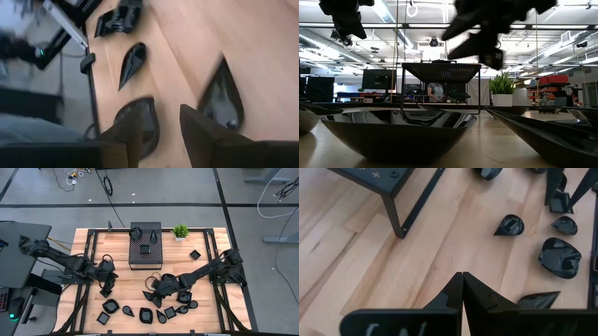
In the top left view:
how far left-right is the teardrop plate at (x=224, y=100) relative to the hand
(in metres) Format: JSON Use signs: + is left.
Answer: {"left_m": -0.072}
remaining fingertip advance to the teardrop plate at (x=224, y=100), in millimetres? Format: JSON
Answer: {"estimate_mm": 53}
